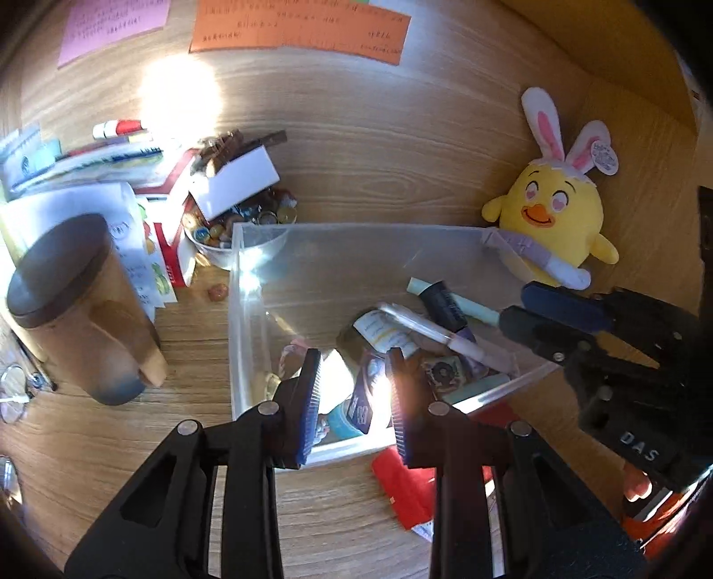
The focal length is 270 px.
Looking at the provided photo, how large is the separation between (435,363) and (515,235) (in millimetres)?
203

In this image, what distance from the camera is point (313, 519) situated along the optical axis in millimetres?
121

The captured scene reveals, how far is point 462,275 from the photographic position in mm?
302

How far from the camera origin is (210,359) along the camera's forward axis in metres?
0.187

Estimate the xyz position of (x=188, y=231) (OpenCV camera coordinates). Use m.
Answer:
(-0.146, -0.049, 0.204)

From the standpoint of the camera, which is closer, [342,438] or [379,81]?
[342,438]

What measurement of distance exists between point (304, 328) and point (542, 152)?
400mm

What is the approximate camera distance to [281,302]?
238 millimetres

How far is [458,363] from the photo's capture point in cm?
19.9

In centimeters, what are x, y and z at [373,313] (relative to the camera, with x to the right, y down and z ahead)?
(1.3, 1.8, 19.0)

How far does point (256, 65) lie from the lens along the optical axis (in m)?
0.180

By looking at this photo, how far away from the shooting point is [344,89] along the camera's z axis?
22.3cm

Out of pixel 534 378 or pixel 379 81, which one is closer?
pixel 534 378

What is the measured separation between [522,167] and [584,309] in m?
0.336

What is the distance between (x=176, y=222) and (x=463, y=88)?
1.090 feet

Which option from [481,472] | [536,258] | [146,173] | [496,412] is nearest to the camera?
[481,472]

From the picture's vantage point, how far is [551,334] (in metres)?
0.104

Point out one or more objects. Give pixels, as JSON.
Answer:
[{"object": "tabletop", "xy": [133, 445]}]
